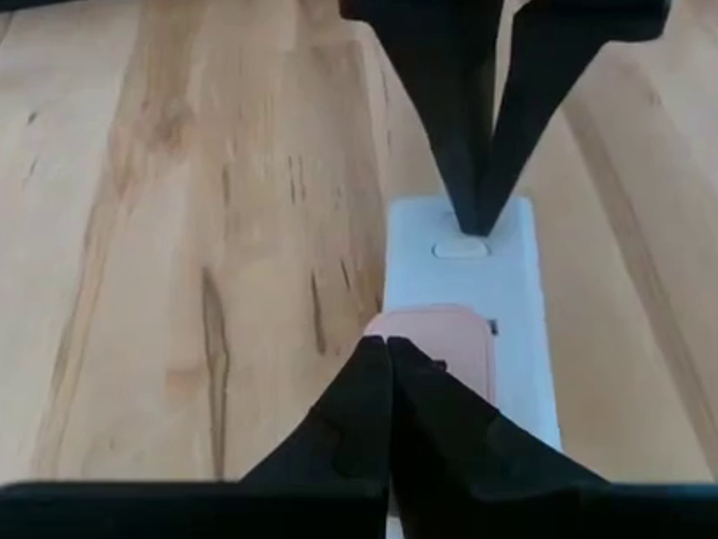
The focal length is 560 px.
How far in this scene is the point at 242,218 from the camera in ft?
0.670

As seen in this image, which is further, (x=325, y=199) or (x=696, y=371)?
(x=325, y=199)

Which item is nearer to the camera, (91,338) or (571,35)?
(571,35)

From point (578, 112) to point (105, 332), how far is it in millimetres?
184

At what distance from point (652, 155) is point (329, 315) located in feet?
0.403

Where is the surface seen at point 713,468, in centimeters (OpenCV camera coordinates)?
(9.0, 5.1, 14.4)

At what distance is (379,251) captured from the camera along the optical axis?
0.186 m

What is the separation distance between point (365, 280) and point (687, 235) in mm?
101

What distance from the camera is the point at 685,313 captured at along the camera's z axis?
0.542ft

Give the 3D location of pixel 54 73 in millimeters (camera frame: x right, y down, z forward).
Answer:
(-141, -91, 254)

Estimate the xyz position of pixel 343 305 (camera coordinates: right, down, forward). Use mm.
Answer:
(-5, 11, 180)

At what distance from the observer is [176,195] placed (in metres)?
0.212

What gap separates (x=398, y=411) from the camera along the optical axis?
85mm

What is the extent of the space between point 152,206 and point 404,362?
5.87 inches

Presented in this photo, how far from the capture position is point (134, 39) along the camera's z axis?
26.0cm

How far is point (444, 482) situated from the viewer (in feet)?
0.222

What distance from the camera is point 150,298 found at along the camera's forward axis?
0.624ft

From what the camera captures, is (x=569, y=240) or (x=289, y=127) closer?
(x=569, y=240)

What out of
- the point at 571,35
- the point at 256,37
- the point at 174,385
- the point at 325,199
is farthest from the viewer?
the point at 256,37

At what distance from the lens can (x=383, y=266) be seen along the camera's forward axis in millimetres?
183

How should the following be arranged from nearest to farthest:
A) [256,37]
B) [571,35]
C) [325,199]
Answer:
1. [571,35]
2. [325,199]
3. [256,37]

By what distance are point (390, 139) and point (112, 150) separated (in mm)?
114

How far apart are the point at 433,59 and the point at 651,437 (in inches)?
4.52
